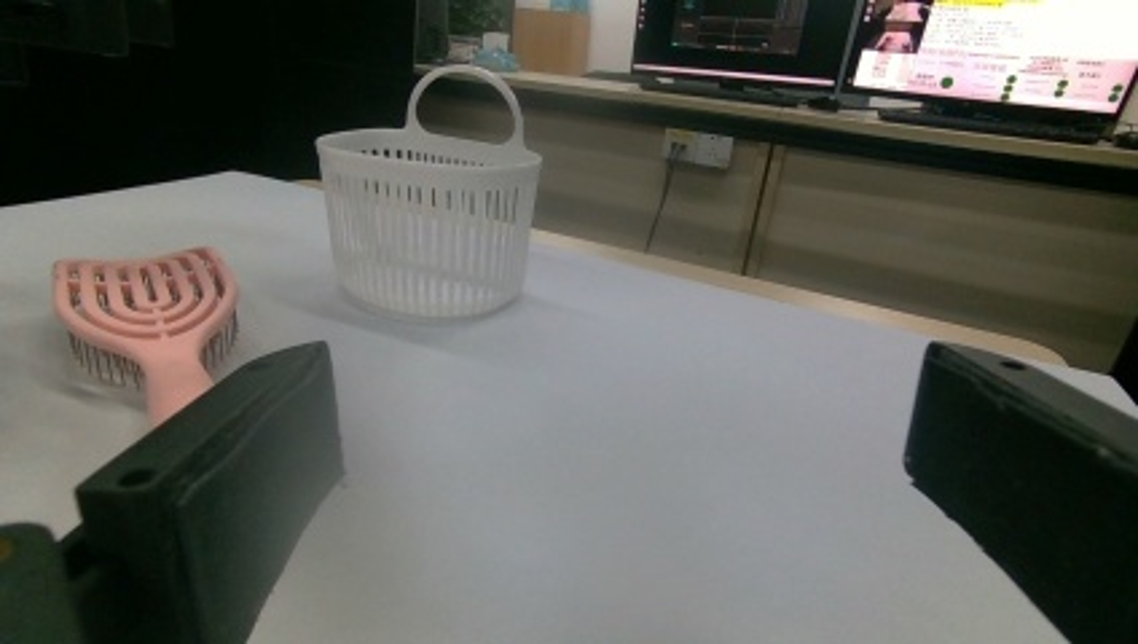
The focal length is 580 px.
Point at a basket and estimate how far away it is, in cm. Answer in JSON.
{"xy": [428, 194], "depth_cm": 31.5}
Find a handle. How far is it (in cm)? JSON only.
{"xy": [452, 71], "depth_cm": 37.2}
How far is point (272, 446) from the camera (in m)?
0.068
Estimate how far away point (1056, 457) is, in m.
0.064
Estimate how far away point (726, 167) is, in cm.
144.1
